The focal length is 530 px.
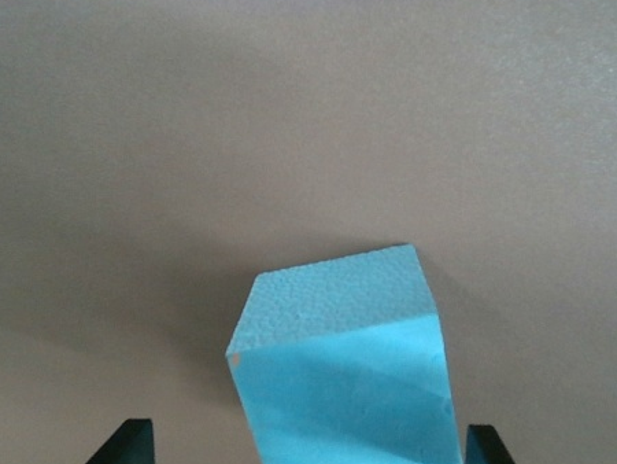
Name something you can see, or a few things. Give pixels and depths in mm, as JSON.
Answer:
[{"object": "light blue block", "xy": [348, 387], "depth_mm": 139}]

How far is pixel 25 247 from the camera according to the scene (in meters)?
0.202

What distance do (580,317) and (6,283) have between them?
0.708 ft

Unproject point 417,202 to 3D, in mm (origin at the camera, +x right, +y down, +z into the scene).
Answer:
(38, -10, 184)

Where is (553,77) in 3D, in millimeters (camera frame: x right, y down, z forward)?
(80, -50, 169)

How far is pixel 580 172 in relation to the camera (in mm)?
176

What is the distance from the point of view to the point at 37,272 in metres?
0.204

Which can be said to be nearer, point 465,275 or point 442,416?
point 442,416

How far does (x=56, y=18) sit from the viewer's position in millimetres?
178

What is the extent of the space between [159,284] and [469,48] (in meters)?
0.136

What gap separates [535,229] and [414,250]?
0.044m

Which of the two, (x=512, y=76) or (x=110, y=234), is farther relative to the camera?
(x=110, y=234)

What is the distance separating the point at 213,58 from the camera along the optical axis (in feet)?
0.581

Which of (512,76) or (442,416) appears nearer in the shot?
(442,416)

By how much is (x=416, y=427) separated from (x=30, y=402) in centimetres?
16.4

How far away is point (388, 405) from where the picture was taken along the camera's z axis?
13.9 centimetres

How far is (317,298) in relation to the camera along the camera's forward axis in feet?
0.522

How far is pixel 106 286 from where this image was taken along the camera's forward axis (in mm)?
203
